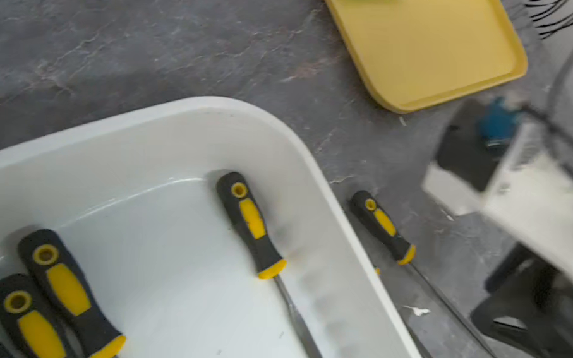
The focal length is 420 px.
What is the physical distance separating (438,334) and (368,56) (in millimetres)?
222

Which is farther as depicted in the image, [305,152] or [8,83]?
[8,83]

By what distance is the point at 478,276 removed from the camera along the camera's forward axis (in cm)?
33.9

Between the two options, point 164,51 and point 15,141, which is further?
point 164,51

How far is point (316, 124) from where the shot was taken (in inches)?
12.58

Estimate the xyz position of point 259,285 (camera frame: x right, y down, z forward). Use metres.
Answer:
(-0.012, 0.058, 0.259)

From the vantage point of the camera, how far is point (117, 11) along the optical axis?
283 millimetres

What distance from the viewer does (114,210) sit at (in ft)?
0.80

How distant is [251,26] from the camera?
32.3 centimetres

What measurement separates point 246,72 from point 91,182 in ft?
0.42

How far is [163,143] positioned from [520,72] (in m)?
0.41

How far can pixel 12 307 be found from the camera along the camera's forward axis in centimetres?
20.4

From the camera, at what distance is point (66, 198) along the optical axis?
8.74 inches

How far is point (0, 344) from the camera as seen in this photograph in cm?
20.2

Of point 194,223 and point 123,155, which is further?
point 194,223

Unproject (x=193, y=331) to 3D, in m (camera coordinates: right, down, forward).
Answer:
(-0.044, 0.073, 0.239)

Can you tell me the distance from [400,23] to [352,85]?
0.325 ft
